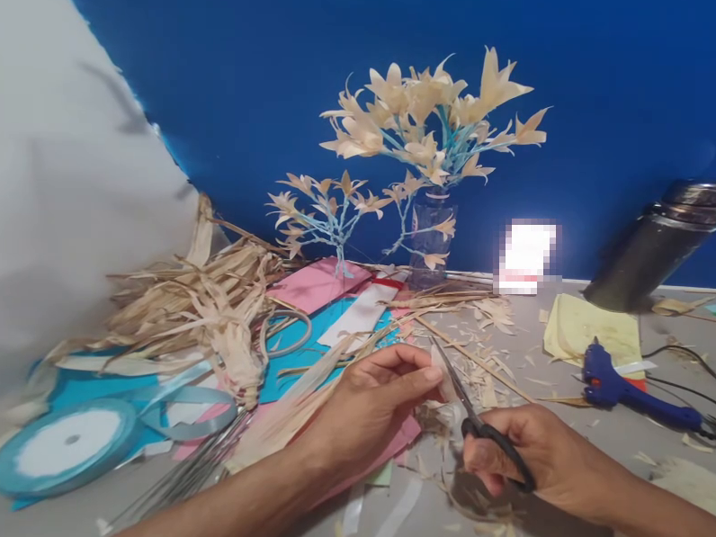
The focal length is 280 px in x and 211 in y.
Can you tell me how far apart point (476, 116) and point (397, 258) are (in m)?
0.33

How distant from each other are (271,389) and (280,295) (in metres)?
0.18

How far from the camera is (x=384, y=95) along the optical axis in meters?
0.25

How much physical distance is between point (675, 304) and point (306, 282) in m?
0.61

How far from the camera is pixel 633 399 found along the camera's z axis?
0.830 ft

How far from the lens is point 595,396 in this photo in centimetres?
26.7

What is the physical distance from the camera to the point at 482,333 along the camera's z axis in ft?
1.25

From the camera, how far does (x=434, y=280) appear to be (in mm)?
500

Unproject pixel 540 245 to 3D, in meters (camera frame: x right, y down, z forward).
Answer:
(0.294, -0.050, 0.409)

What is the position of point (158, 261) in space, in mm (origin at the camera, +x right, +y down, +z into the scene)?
(-269, -13, 471)

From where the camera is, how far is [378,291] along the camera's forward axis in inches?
18.32

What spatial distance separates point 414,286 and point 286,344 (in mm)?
229

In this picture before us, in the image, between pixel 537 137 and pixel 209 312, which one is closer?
pixel 537 137

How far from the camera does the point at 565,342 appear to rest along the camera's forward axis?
0.35 metres

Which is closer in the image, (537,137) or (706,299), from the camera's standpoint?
(537,137)

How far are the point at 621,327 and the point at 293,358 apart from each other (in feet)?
1.58

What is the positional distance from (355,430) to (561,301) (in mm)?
417

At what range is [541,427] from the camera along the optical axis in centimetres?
18.0

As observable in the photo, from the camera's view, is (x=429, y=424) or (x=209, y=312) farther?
(x=209, y=312)

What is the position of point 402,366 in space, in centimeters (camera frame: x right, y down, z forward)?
(4.0, 11.9, 25.3)

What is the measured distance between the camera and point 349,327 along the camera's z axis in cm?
40.3
